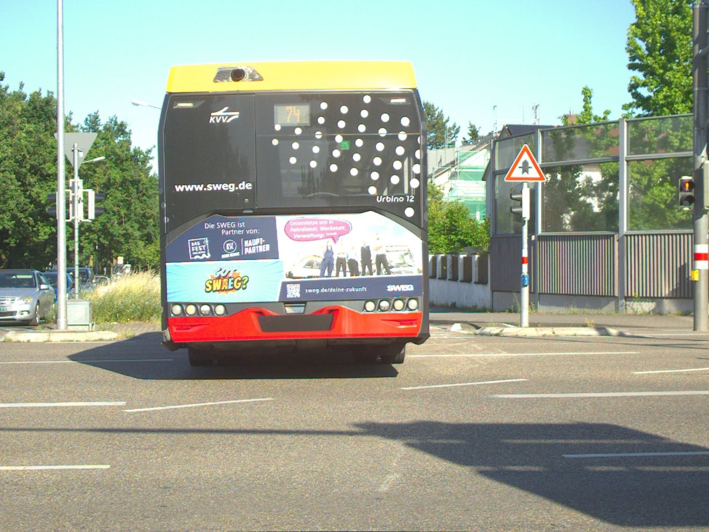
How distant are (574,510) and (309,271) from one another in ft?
20.6

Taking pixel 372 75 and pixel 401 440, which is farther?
pixel 372 75

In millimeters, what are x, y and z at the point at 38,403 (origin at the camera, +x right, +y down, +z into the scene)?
(-2741, 1183, 13166)

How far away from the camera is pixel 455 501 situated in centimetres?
859

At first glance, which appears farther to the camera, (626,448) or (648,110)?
(648,110)

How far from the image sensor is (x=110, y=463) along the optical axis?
9887 millimetres

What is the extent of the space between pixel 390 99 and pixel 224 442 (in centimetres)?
433

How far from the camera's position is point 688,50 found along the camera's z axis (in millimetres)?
42739

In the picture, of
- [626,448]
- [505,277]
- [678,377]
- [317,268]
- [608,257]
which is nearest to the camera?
[626,448]

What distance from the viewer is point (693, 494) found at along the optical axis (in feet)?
29.1

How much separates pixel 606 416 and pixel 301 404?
2.66m

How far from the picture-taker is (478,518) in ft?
26.6

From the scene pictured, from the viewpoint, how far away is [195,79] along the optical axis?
13.9m

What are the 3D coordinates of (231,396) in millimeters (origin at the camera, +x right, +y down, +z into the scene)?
(-1110, 1163, 13637)

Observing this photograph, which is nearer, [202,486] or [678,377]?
[202,486]

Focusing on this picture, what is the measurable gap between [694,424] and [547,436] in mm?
1395

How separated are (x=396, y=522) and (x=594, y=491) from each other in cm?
144

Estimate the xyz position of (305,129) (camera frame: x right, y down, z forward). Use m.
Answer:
(-0.44, -1.23, 13.79)

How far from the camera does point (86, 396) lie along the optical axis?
13.8 meters

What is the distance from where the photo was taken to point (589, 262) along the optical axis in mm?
43634

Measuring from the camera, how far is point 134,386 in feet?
47.7

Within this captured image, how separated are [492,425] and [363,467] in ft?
7.07

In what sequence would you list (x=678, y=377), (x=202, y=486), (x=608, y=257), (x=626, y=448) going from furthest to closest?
(x=608, y=257) → (x=678, y=377) → (x=626, y=448) → (x=202, y=486)
